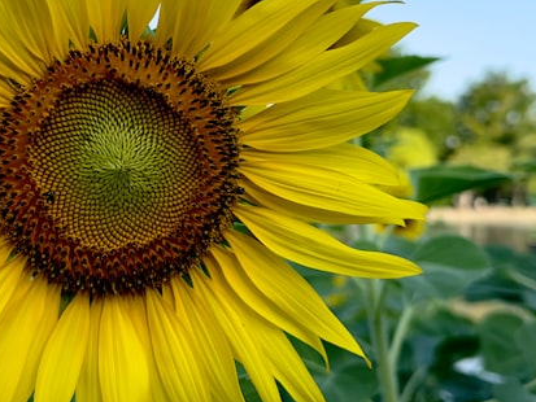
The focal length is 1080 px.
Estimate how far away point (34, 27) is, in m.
0.371
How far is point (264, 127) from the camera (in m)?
0.387
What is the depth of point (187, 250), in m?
0.389
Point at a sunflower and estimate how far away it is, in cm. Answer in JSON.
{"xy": [96, 178], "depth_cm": 39.2}
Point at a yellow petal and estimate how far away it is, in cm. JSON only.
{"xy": [57, 378], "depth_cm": 35.7}
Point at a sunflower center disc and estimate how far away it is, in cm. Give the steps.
Pixel: (114, 169)
Opposite edges: (11, 241), (221, 96)
Apparent size = √((221 − 11)² + (241 − 96)²) = 255 px
Actual size ≈ 9.2 cm
Distance from the camera = focal length × actual size / apparent size = 1080 × 9.2 / 255 = 39.0 cm
